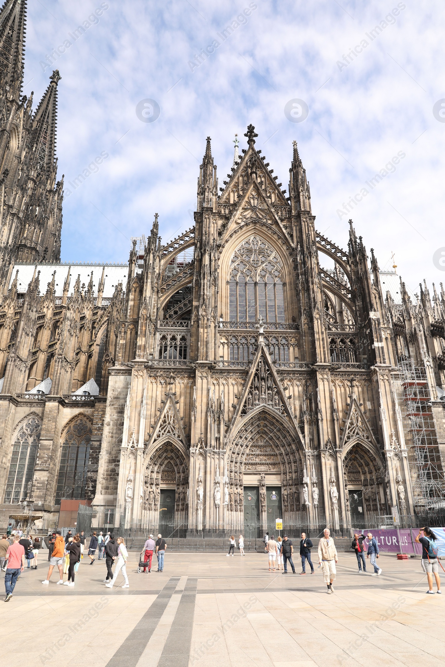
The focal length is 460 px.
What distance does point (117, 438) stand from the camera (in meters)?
28.3

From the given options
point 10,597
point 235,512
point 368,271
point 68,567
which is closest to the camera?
point 10,597

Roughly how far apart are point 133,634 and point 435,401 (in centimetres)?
3348

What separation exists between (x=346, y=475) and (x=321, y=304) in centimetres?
1108

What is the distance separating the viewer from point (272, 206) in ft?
118

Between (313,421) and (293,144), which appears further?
(293,144)

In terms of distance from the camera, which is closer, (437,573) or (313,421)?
(437,573)

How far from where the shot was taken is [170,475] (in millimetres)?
28062

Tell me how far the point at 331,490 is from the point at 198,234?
1955 centimetres

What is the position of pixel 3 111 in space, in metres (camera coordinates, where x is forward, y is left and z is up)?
(57.19, 26.97, 27.35)

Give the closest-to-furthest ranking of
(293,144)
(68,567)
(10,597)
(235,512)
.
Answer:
(10,597)
(68,567)
(235,512)
(293,144)

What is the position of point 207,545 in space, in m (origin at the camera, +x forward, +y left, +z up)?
(24.56, 0.82, -11.22)

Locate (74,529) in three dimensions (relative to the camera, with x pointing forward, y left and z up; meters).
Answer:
(26.36, 8.41, -11.11)

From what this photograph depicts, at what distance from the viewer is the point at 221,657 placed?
5742mm

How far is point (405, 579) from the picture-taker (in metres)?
12.8

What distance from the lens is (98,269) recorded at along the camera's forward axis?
5559cm

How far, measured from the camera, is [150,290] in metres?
31.3

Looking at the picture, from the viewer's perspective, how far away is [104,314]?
140ft

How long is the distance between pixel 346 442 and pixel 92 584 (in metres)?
19.0

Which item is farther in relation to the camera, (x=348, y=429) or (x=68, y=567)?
(x=348, y=429)

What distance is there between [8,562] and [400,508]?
72.6 feet

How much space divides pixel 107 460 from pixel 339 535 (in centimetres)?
1384

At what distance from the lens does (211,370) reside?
95.4ft
